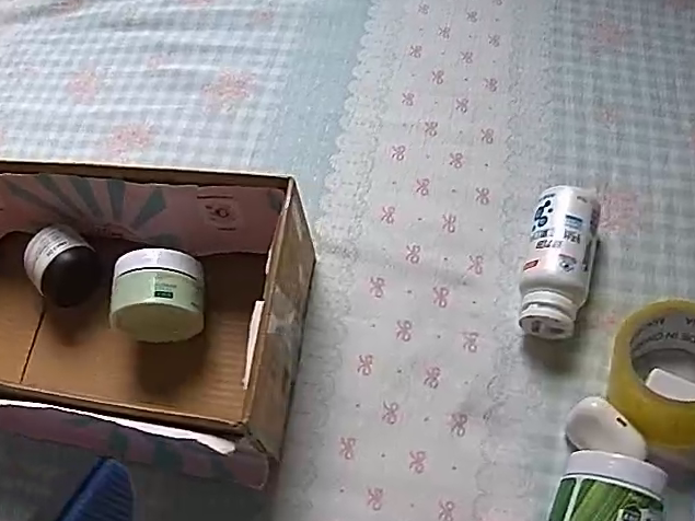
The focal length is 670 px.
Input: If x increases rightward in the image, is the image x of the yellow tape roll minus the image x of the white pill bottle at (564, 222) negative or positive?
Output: positive
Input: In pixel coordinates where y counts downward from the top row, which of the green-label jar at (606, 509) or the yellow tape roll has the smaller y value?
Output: the yellow tape roll
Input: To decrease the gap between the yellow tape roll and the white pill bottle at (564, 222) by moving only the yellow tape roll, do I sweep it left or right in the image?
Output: left
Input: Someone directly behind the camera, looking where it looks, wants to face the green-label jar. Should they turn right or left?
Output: right
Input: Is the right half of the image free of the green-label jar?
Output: no
